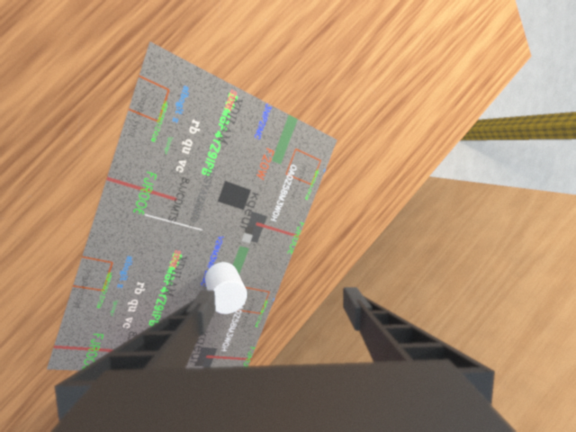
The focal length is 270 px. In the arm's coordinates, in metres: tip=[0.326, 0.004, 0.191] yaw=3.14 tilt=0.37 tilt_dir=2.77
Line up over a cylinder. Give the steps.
Cylinder: at (226, 287)
Spot straight below the gripper: (221, 214)
Gap right in the image ≈ -0.007 m
Gap up in the image ≈ -0.067 m
Image right, in the arm's axes = (cos(yaw), sin(yaw)) = (cos(3.14), sin(3.14)) = (-1.000, 0.002)
Image up, in the arm's axes = (-sin(yaw), cos(yaw)) = (-0.002, -1.000)
Move = gap right × image right + gap up × image up = -0.007 × (-1.000, 0.002) + (-0.067) × (-0.002, -1.000) = (0.007, 0.067) m
New position = tip + move = (0.326, 0.004) + (0.007, 0.067) = (0.333, 0.071) m
Distance to move = √(0.007² + 0.067²) = 0.067 m
Lined up before the move (within 0.02 m)? 0.067 ≥ 0.02, so no
